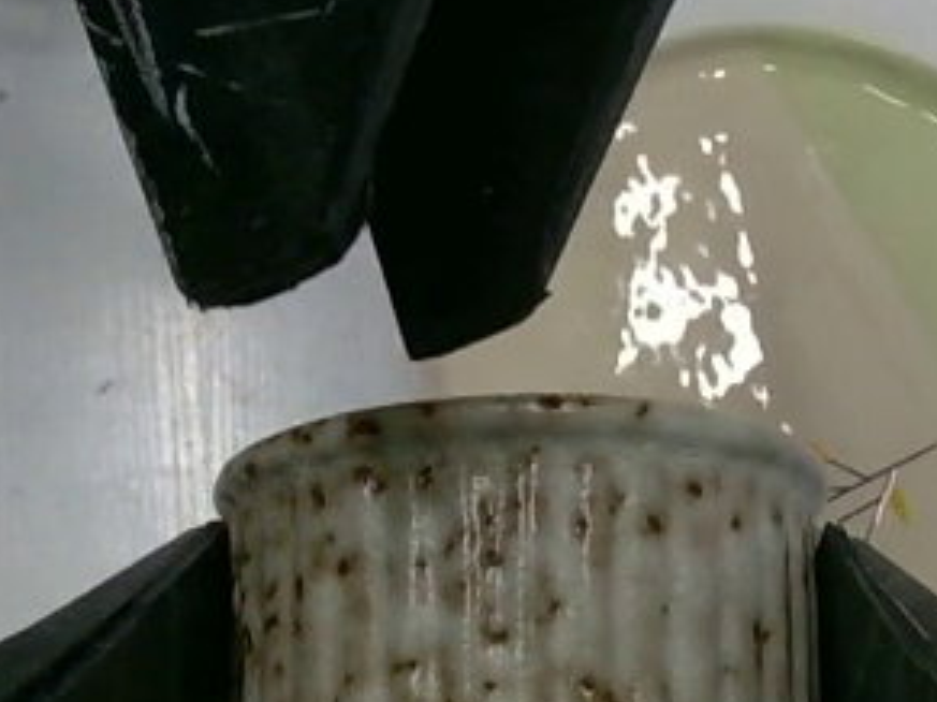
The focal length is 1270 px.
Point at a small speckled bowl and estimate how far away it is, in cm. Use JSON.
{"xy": [526, 613], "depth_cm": 11.4}
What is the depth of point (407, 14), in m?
0.09
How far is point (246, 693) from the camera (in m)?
0.12
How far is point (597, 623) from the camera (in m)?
0.11
